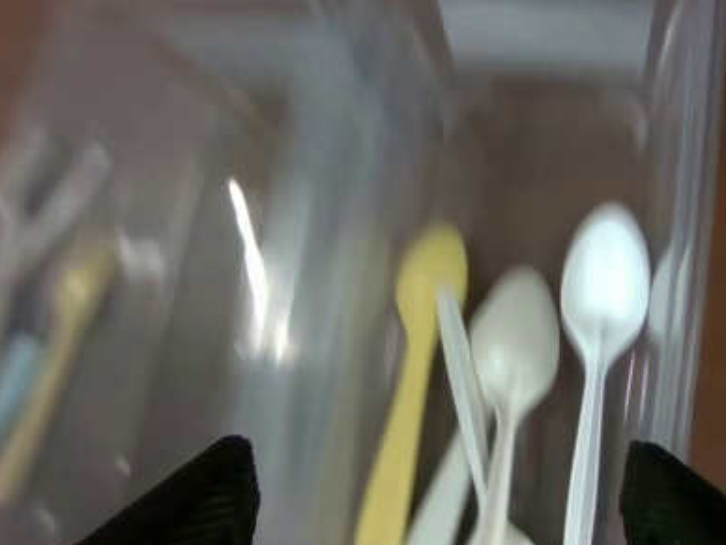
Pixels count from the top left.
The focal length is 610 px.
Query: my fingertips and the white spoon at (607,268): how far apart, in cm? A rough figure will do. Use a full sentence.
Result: The separation between the fingertips and the white spoon at (607,268) measures 18 cm.
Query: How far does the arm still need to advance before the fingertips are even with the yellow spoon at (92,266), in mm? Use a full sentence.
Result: To be level with the yellow spoon at (92,266), the gripper must still advance 236 mm.
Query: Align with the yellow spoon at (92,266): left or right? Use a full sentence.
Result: Horizontally, the yellow spoon at (92,266) is offset from the gripper to the left.
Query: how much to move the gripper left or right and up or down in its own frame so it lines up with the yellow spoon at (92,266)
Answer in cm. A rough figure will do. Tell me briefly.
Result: Go 20 cm left and 8 cm down.
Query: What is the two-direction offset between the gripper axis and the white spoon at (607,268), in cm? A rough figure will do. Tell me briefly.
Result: Move the gripper 7 cm right and 5 cm down.
